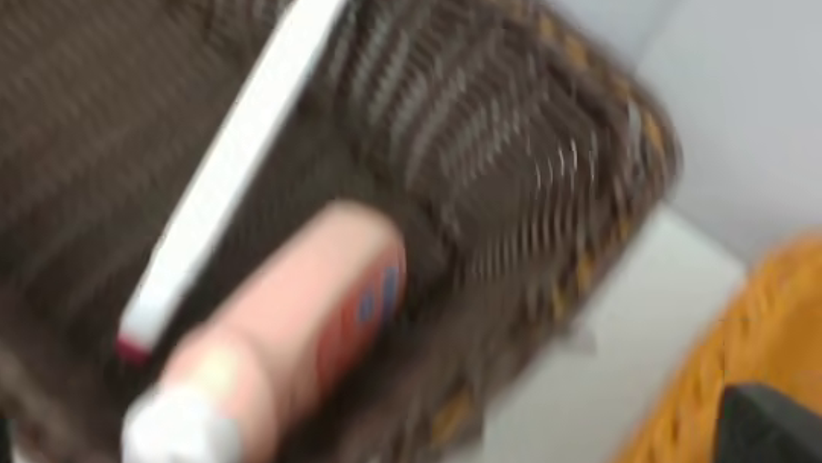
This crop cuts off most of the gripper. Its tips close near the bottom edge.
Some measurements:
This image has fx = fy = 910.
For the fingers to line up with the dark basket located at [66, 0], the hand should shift 13.2 centimeters to the left.
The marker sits 25.8 centimeters from the gripper's fingertips.
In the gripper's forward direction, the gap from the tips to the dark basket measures 34.9 centimeters.
